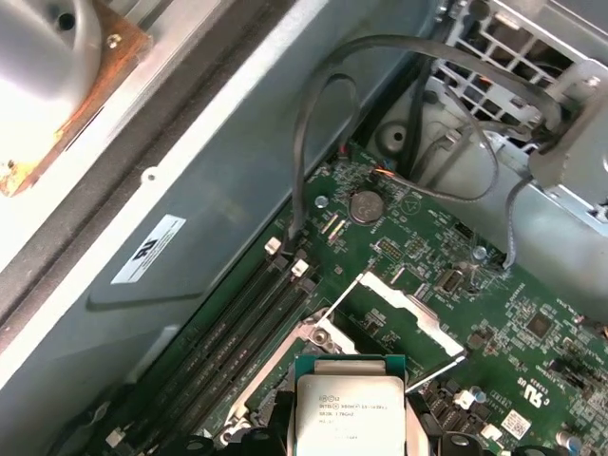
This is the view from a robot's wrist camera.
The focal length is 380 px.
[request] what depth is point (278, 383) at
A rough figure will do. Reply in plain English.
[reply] Point (278, 383) lies at roughly 224 mm from the camera.
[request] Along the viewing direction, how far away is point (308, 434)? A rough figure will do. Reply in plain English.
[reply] The distance from the camera to point (308, 434) comes out to 152 mm.
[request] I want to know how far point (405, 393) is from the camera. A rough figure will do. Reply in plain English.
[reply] The estimated depth of point (405, 393) from the camera is 151 mm.
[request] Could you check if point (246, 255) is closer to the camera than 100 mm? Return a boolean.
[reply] False
